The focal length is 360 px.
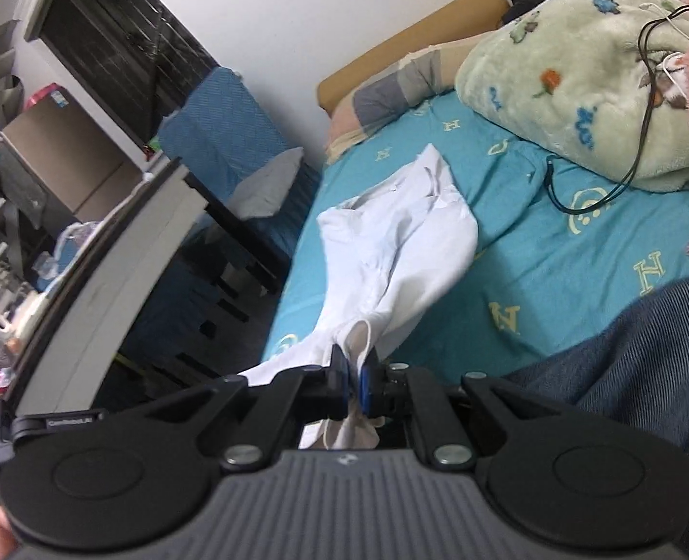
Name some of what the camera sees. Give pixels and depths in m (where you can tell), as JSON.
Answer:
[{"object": "thin black cord", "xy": [641, 145]}, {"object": "cluttered desk", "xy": [117, 252], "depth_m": 0.805}]

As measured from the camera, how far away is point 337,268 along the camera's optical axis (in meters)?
0.641

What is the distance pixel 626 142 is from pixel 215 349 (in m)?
1.786

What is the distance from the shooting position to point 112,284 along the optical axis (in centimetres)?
78.0

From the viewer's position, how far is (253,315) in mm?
1684

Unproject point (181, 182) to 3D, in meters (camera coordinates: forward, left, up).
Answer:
(1.047, 0.530, 0.313)

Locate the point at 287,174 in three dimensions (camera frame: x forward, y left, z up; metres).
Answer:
(1.332, 0.222, 0.409)

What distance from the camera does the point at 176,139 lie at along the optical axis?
5.321ft

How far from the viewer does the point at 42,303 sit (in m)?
0.645

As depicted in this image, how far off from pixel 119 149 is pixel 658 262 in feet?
8.367

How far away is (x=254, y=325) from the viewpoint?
1.614 metres

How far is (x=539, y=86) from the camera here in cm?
43.7

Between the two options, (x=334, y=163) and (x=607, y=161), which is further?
(x=334, y=163)

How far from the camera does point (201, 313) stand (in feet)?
4.734

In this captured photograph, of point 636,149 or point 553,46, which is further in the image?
point 553,46

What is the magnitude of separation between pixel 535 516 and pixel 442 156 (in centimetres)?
69.5

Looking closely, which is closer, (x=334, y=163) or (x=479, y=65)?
(x=479, y=65)

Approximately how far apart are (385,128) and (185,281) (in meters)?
1.018
